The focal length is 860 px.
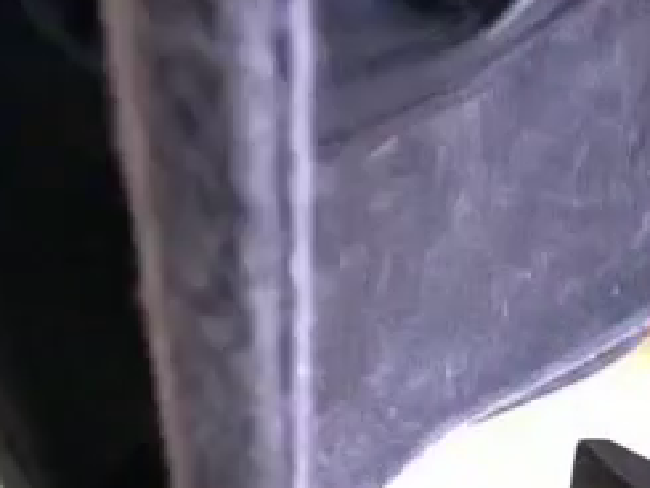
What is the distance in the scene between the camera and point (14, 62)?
0.10 metres

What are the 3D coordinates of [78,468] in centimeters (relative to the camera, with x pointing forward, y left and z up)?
(11.7, 3.4, -3.1)

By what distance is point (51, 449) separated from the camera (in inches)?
4.56

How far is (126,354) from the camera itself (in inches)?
4.45

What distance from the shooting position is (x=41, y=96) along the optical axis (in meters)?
0.10

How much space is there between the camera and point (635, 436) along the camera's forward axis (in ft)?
0.78

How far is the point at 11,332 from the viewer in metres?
0.11

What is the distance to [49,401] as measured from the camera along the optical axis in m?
0.11

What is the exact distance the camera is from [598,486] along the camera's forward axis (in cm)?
9.7

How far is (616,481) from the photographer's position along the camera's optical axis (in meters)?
0.09
